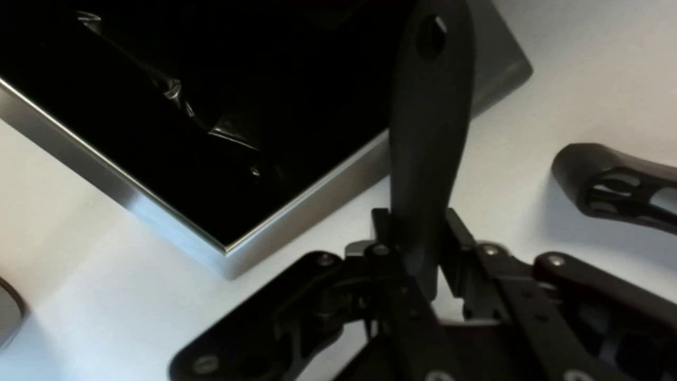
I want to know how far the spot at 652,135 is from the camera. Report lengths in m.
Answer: about 0.164 m
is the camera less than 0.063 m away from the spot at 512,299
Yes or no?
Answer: no
